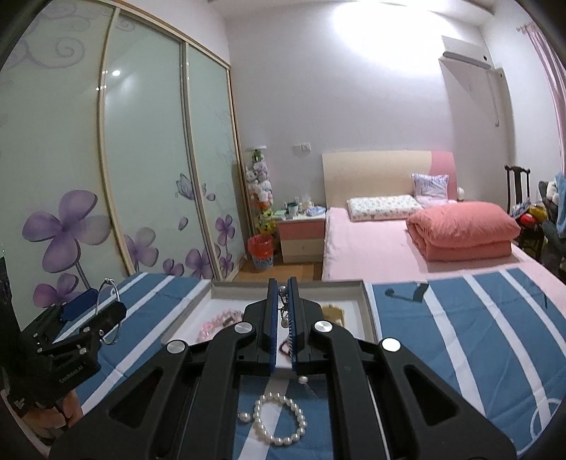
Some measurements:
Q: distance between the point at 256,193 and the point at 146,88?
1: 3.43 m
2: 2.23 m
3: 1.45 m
3
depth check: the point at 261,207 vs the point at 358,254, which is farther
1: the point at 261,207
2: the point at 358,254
1
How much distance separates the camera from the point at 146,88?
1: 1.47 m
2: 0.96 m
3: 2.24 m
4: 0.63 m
2
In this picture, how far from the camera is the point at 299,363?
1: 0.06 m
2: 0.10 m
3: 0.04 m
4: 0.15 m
1
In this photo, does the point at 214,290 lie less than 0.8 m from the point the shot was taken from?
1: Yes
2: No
1
